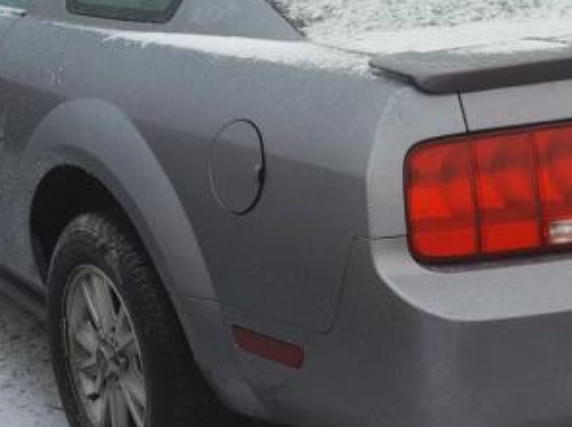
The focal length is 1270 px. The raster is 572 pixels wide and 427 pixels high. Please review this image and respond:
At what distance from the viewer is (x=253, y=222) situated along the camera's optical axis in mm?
2408

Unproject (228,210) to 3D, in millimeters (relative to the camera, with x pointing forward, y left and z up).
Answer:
(2466, 111, 6)

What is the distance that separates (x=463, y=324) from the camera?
213cm

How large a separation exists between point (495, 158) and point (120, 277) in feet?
3.15

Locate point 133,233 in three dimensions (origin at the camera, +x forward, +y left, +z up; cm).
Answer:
(282, 33, -4)

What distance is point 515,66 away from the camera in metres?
2.18

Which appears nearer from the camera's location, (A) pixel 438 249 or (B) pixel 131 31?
(A) pixel 438 249

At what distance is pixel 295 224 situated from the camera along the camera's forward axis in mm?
2313

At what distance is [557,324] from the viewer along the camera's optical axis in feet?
7.14

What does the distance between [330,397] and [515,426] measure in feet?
1.14

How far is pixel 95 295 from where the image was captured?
301 centimetres

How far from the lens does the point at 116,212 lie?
2914 millimetres

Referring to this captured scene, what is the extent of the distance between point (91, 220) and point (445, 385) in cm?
109

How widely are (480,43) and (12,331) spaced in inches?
81.7

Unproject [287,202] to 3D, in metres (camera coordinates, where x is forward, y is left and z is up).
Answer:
(2.33, 0.00, 0.02)

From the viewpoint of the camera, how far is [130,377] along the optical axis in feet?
9.54

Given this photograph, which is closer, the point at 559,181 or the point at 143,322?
the point at 559,181

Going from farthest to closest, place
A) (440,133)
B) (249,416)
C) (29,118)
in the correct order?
(29,118)
(249,416)
(440,133)

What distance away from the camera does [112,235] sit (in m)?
2.84

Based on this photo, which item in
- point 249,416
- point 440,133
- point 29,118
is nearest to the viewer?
point 440,133

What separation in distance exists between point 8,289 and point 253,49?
1.30 m

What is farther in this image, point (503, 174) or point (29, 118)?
point (29, 118)

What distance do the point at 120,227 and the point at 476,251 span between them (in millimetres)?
970
